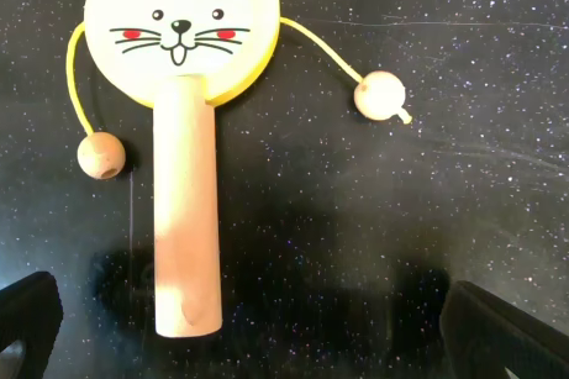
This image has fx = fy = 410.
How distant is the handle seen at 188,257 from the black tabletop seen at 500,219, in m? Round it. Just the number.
0.08
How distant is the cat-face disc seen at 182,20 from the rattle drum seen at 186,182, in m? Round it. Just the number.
0.03
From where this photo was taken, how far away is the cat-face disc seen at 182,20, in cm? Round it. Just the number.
9
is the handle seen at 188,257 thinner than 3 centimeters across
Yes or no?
Yes.
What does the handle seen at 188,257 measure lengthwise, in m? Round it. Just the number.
0.05
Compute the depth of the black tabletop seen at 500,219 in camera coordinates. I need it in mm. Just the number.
99
